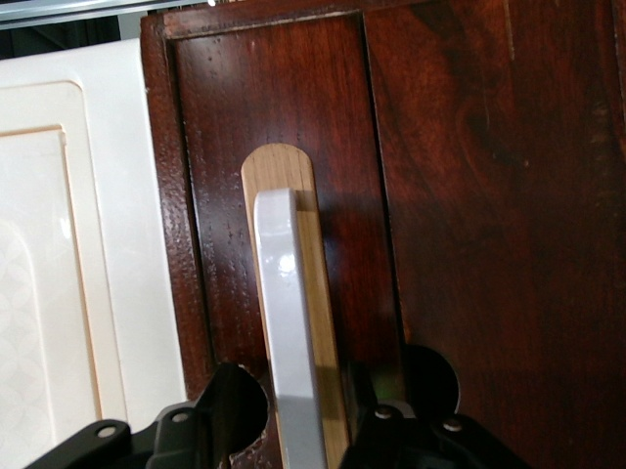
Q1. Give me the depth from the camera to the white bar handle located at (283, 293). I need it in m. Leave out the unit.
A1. 0.128

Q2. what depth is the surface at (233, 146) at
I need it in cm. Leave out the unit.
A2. 15.8

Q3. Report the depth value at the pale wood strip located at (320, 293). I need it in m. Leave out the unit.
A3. 0.153

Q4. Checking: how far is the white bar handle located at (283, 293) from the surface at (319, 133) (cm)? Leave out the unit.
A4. 6.8

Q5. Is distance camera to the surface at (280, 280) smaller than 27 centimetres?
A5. Yes.

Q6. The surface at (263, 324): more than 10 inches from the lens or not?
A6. No.

